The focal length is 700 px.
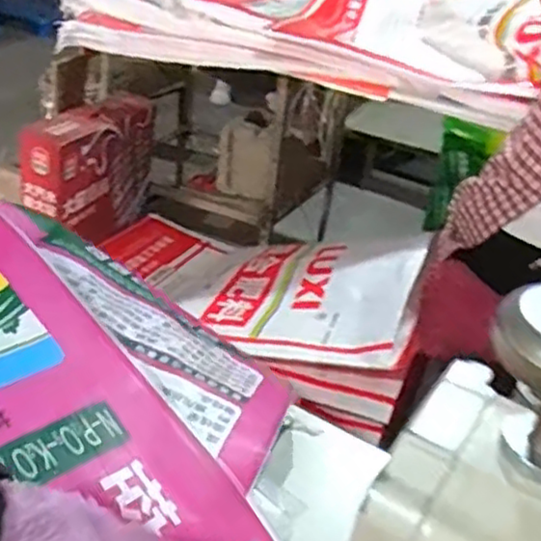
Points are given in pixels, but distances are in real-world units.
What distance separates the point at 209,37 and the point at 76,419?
1179 millimetres

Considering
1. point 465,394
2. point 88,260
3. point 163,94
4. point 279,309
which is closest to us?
point 465,394

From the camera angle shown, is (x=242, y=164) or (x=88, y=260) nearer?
(x=88, y=260)

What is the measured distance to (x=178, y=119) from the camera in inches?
86.57

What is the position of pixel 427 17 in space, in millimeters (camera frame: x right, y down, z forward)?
(368, -593, 1651)

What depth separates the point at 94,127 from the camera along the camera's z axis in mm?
1531

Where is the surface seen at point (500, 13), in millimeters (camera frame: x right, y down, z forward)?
(478, -537, 1475)

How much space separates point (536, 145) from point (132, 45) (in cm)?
91.9

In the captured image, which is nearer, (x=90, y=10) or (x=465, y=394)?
(x=465, y=394)

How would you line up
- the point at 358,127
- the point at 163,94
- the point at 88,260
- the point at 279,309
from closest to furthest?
the point at 88,260 → the point at 279,309 → the point at 163,94 → the point at 358,127

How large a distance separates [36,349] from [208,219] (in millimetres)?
1641

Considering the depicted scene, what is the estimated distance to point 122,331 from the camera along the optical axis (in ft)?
2.154

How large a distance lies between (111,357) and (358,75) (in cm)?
107.4

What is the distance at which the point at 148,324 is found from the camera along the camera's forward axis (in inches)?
26.55

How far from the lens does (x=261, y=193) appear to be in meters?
1.760

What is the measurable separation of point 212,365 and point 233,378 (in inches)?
0.92

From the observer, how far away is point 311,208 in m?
2.034

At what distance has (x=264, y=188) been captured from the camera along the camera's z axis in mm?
1758

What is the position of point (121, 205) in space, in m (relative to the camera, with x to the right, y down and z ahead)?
(-0.382, -0.165, 1.761)

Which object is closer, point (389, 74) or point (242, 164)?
point (389, 74)

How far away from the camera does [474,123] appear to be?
57.53 inches

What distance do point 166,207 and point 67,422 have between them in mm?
1739

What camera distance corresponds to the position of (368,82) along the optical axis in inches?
58.91
